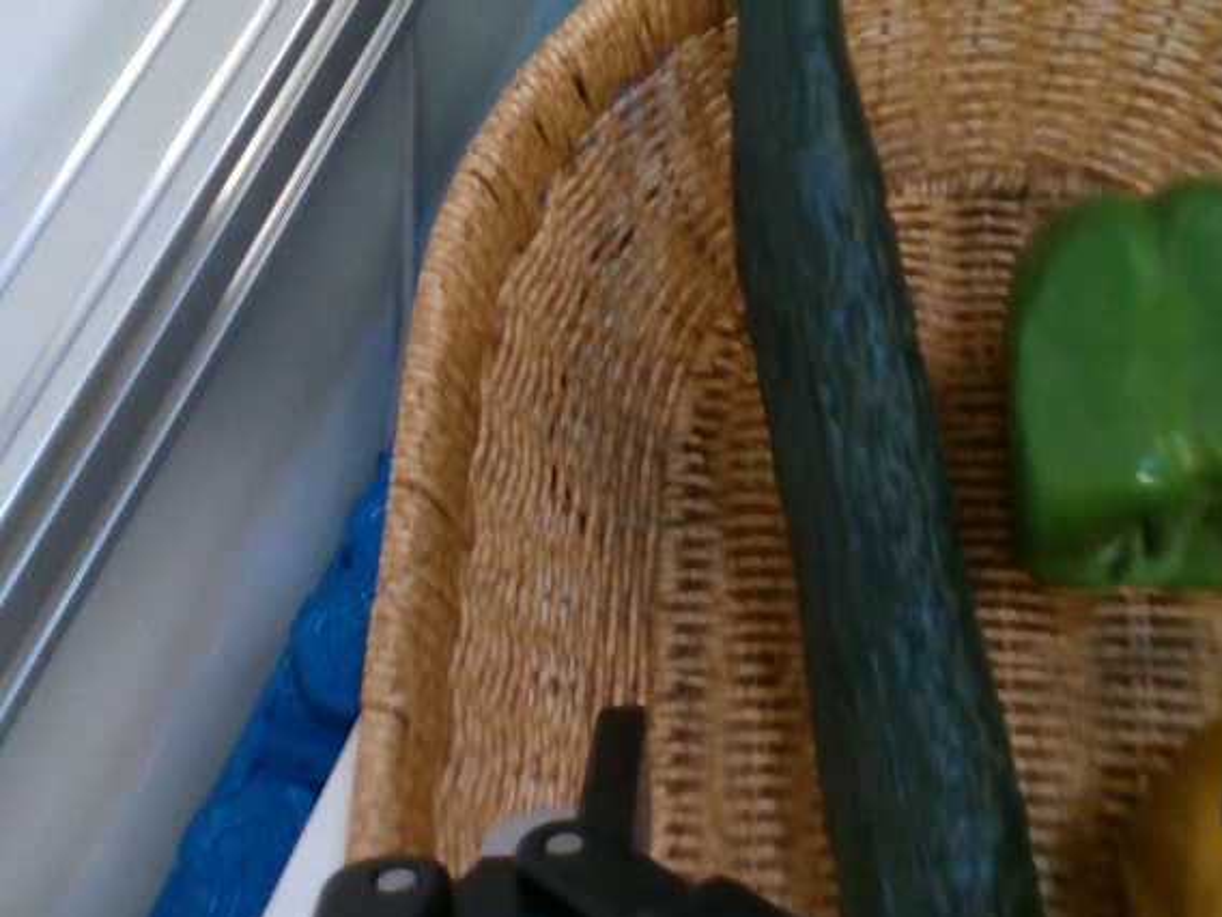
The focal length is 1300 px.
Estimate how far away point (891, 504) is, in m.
0.25
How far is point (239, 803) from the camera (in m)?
0.55
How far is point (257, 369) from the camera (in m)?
0.53
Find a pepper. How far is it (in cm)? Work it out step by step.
Position in the image: (1177, 390)
Endpoints: (1173, 185), (1191, 591)
Size in the image = √((1191 - 1173)² + (591 - 185)²) = 406 px
True size ≈ 8.5 cm
Depth = focal length · true size / size in the image = 1300 · 8.5 / 406 = 27.2 cm
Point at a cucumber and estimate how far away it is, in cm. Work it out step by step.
Position in the image: (872, 515)
Endpoints: (781, 494), (941, 463)
Size in the image = √((941 - 781)² + (494 - 463)²) = 163 px
True size ≈ 3.3 cm
Depth = focal length · true size / size in the image = 1300 · 3.3 / 163 = 26.3 cm
